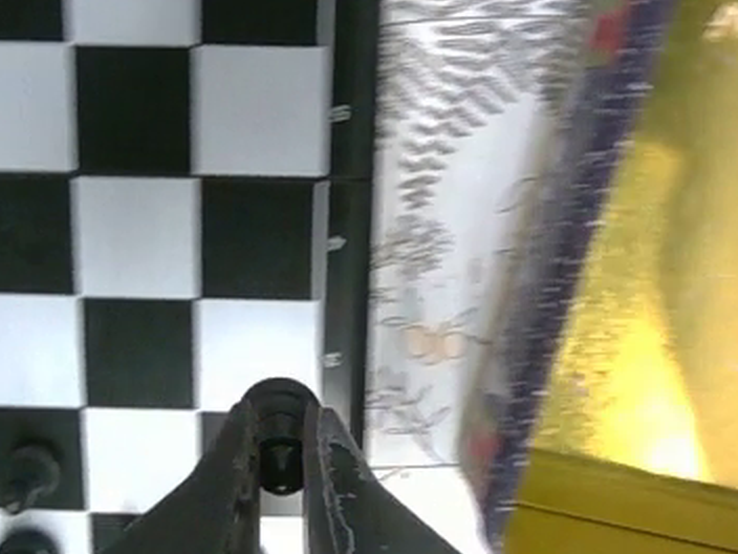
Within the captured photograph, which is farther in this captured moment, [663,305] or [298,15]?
[663,305]

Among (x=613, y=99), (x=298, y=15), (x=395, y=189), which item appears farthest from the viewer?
(x=395, y=189)

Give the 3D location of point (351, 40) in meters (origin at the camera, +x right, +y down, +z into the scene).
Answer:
(-0.005, -0.058, 0.227)

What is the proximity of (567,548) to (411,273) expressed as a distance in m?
0.090

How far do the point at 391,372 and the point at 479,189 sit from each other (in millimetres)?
57

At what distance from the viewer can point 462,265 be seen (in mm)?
257

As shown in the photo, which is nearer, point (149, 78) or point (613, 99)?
point (613, 99)

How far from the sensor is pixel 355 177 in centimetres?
23.4

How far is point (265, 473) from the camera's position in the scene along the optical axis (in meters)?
0.113

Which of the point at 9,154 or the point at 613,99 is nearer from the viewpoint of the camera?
the point at 613,99

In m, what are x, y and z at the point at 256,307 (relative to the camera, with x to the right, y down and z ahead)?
(-0.030, 0.008, 0.239)

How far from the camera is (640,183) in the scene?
0.823 ft

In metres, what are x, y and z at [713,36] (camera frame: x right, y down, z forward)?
(0.088, -0.062, 0.244)

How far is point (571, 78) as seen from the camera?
0.248 meters

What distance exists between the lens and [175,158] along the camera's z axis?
230 millimetres

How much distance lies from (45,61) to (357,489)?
0.536 feet

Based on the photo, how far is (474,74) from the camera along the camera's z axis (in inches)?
9.70

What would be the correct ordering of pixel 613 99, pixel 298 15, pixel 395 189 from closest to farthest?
pixel 613 99
pixel 298 15
pixel 395 189

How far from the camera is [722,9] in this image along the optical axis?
0.243m

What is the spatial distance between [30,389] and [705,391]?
190mm

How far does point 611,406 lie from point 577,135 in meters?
0.085

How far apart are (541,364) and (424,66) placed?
0.286 ft

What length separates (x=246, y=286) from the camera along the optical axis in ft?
0.781
